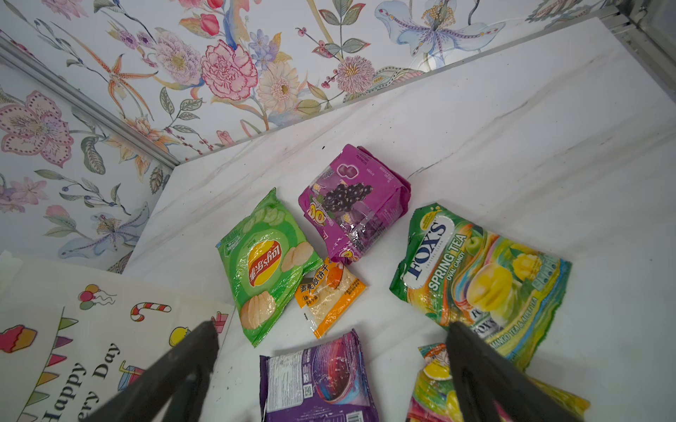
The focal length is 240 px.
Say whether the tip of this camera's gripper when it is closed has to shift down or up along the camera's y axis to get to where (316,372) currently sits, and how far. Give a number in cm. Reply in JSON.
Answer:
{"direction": "down", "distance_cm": 15.1}

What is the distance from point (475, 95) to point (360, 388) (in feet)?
1.497

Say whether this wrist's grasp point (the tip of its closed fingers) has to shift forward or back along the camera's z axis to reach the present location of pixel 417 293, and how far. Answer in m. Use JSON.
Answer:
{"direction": "forward", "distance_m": 0.193}

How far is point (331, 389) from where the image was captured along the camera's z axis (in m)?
0.277

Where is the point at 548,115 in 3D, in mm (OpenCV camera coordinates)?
(318, -113, 341)

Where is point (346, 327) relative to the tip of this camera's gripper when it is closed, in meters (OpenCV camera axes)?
(0.025, 0.117, 0.236)

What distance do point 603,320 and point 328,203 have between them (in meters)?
0.319

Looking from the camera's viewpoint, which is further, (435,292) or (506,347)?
(435,292)

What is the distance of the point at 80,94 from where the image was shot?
668mm

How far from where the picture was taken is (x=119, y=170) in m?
0.749

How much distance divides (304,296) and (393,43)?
1.642 ft

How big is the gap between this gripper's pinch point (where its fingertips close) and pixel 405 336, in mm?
246

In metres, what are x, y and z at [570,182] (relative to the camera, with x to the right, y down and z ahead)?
(0.297, -0.019, 0.291)

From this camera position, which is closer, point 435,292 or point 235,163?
point 435,292

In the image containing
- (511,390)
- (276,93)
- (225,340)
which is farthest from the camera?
(276,93)

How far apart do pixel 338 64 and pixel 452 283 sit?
0.486 meters

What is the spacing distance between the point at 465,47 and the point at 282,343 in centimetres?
62.2

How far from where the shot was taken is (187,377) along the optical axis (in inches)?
3.02

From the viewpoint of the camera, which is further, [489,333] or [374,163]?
[374,163]

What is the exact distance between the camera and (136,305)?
290 millimetres

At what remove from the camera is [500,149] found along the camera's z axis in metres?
0.350

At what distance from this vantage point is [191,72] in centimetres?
59.5

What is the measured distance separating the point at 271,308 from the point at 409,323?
20.7cm

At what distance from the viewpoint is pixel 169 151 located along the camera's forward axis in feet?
2.784

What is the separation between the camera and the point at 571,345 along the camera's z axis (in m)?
0.228

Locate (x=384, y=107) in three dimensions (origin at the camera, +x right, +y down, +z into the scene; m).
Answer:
(0.118, -0.184, 0.505)

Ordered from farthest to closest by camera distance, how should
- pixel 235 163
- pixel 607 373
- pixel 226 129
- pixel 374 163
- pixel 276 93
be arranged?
1. pixel 226 129
2. pixel 235 163
3. pixel 276 93
4. pixel 374 163
5. pixel 607 373
